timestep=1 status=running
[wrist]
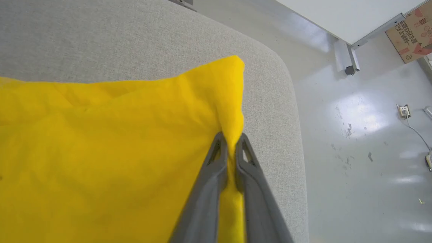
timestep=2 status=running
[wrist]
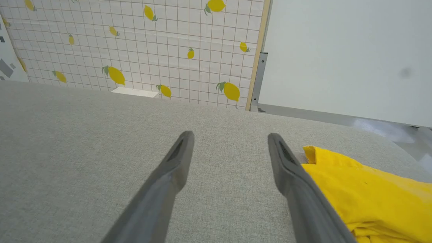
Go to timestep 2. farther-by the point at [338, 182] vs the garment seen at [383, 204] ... 3.4 cm
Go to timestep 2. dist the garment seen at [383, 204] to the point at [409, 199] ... 3.7 cm
